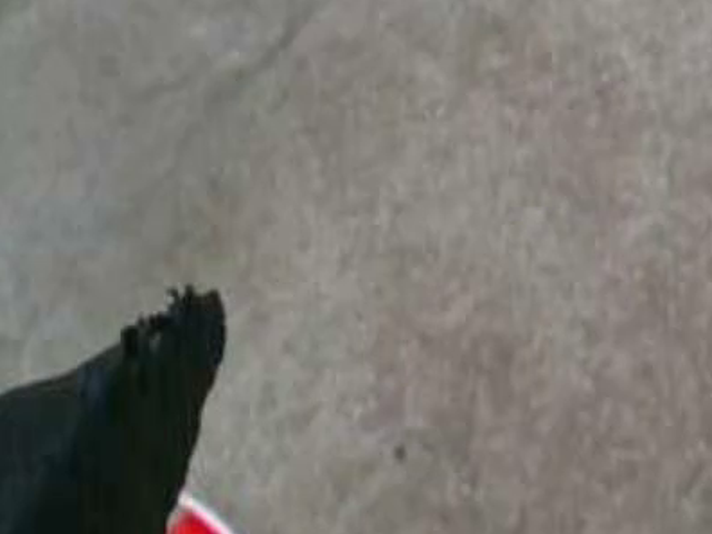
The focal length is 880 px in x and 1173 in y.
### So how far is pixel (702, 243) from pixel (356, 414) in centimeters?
13.7

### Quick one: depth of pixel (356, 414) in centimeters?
29.9

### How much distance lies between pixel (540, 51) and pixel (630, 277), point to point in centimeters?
11.0

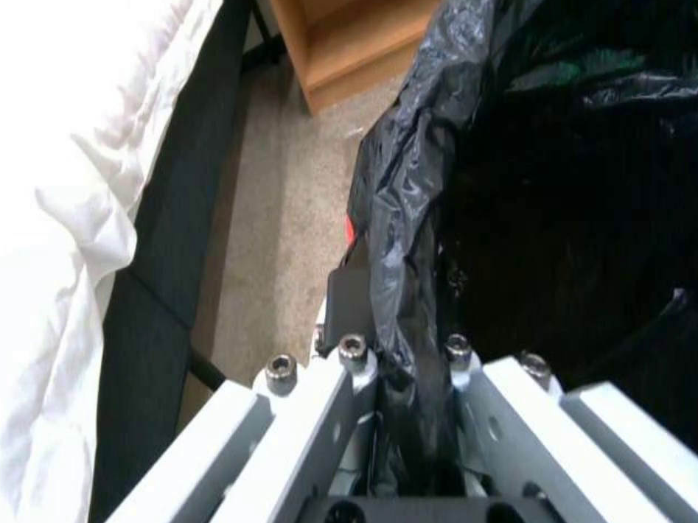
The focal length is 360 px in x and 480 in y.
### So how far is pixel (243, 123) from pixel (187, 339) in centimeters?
77.3

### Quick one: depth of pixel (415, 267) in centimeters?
10.1

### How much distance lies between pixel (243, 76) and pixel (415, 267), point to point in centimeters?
135.2

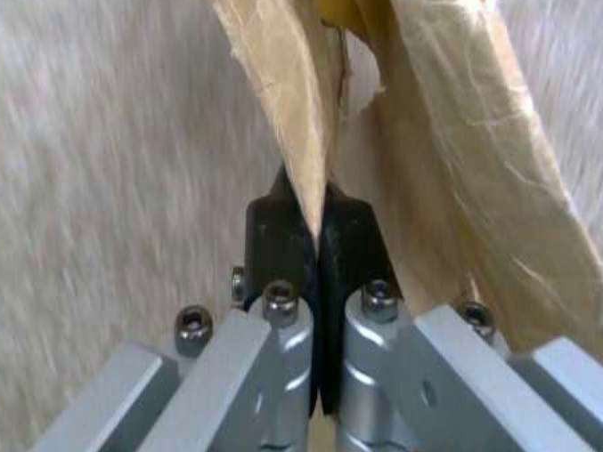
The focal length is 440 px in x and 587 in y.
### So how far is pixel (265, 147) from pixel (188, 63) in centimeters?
3.8

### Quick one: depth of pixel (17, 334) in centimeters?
12.4

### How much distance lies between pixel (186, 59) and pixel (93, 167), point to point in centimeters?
4.6

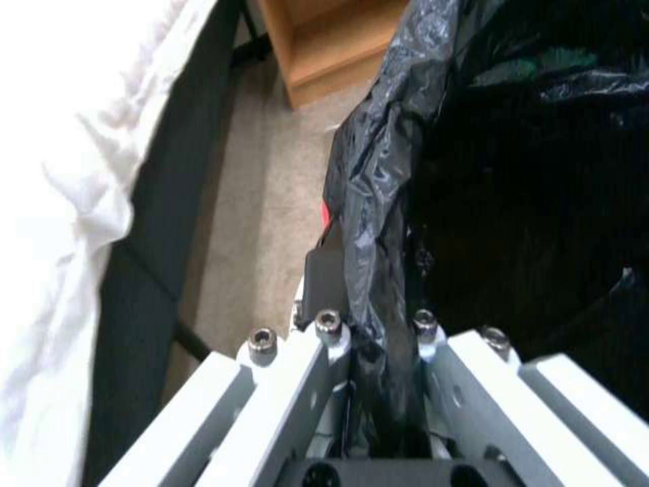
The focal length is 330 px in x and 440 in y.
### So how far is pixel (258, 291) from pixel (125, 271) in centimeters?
33.3

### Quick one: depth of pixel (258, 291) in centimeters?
70.2

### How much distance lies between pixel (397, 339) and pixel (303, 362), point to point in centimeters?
2.7

